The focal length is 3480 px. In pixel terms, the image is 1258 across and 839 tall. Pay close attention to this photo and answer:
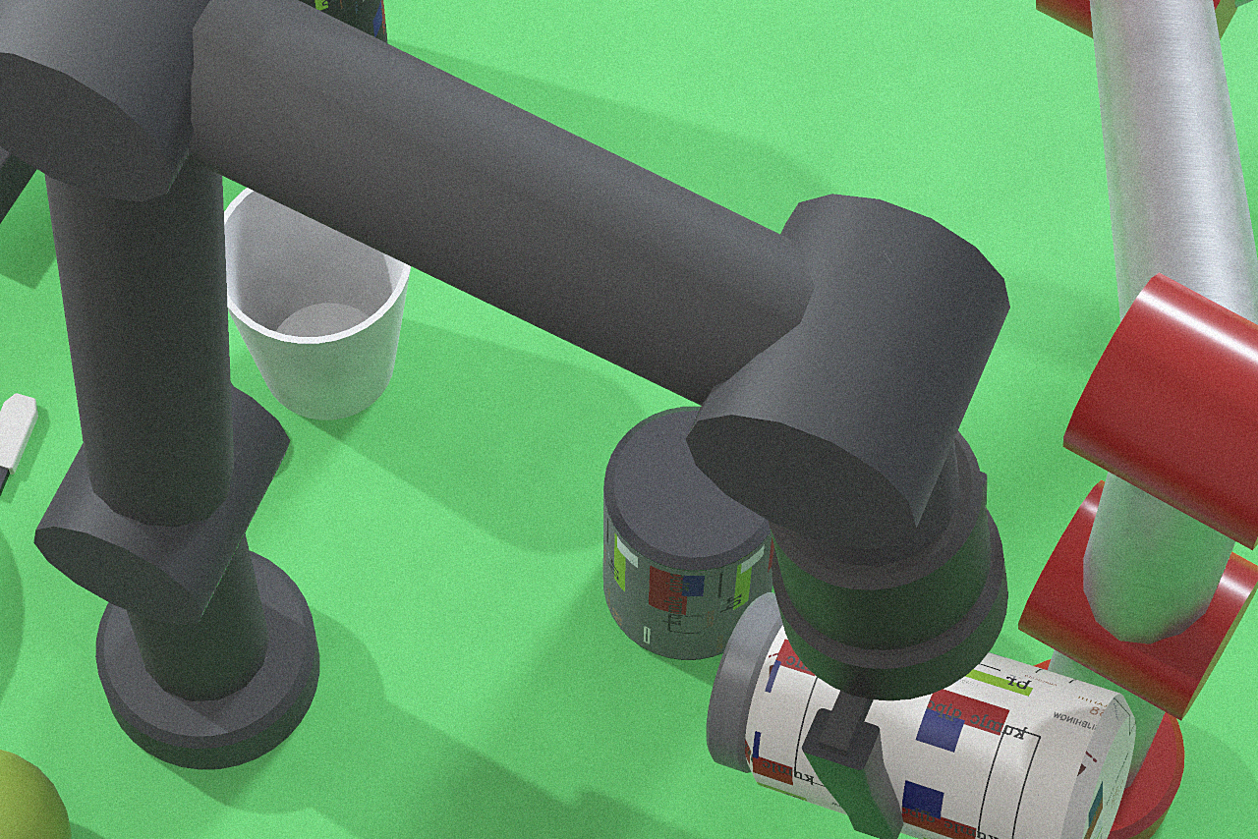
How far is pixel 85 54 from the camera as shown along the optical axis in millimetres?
953

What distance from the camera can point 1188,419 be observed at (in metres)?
1.099

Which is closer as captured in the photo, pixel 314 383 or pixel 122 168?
pixel 122 168

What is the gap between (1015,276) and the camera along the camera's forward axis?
1592 mm

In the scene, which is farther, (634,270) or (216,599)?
(216,599)

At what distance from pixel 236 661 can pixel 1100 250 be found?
17.65 inches

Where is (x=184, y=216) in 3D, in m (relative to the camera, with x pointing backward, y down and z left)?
(-1.066, -0.062, 0.136)

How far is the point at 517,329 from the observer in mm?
1578

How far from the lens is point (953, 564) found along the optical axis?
1.066m

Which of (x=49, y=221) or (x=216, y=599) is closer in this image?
(x=216, y=599)

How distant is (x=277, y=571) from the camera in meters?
1.491

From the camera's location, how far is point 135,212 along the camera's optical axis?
1.051 m

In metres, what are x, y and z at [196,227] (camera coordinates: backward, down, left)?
(-1.081, -0.060, 0.135)

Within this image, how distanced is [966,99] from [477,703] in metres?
0.376

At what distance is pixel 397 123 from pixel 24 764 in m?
0.538

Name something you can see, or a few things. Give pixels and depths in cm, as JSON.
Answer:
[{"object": "can", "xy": [677, 544], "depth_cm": 141.5}, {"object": "cup", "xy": [313, 299], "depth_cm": 157.4}]

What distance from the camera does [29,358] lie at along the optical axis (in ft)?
5.150

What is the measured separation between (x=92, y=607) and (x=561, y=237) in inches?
23.41
